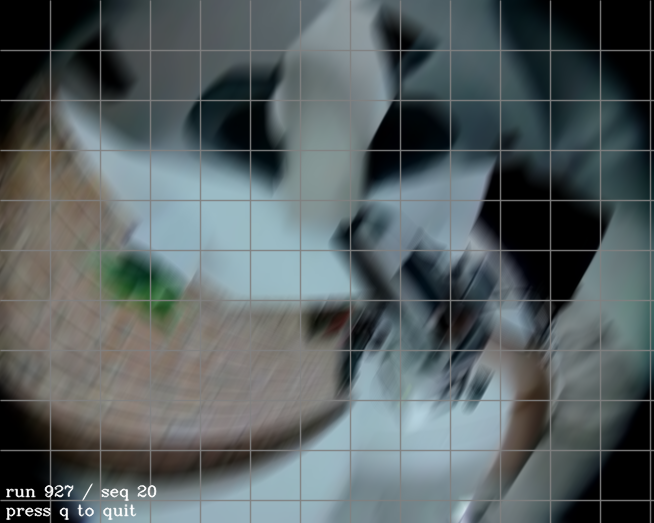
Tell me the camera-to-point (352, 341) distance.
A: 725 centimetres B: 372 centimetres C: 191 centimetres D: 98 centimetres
C
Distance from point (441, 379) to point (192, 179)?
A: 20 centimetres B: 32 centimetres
B
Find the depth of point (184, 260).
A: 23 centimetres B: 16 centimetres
B
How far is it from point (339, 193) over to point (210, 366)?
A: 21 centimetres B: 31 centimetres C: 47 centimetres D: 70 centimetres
D
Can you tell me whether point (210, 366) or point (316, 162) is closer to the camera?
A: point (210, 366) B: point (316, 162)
B
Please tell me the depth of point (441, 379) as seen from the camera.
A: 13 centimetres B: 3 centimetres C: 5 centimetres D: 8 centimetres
D
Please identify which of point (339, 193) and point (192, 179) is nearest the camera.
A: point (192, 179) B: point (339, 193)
B
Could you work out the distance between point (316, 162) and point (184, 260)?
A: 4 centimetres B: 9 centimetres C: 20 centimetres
C
